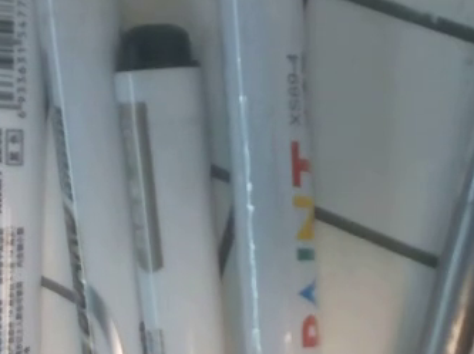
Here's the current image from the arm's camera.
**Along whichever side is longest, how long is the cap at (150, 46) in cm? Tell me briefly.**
Looks like 1.3 centimetres.

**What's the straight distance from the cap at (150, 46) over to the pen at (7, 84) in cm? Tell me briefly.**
Looks like 3.3 centimetres.

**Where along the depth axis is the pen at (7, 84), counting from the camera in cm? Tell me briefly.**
Approximately 17.3 centimetres.

